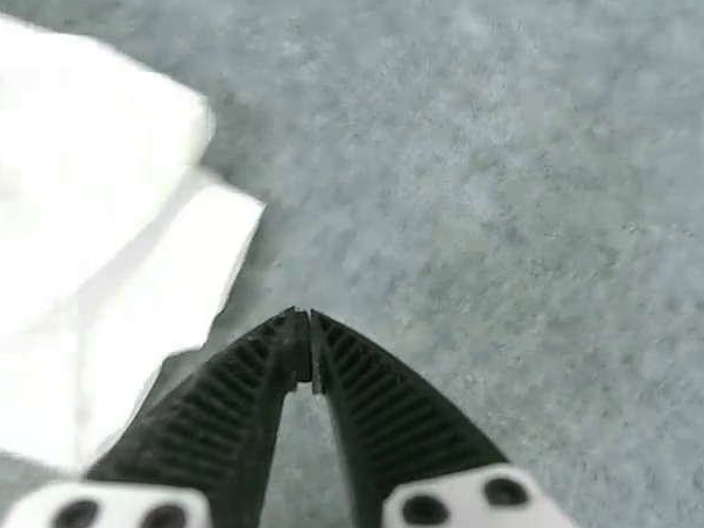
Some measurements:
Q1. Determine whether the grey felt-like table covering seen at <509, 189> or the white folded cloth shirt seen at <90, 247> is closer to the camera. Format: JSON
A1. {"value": "white folded cloth shirt"}

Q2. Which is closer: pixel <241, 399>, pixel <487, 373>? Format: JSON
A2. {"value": "pixel <241, 399>"}

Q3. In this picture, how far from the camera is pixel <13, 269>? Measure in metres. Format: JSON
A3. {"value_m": 0.190}

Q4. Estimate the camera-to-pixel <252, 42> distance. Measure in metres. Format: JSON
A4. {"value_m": 0.197}

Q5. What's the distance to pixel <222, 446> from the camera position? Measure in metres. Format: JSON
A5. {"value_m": 0.088}

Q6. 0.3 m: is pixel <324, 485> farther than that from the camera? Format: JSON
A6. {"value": false}

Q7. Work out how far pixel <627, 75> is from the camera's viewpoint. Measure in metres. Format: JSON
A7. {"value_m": 0.233}

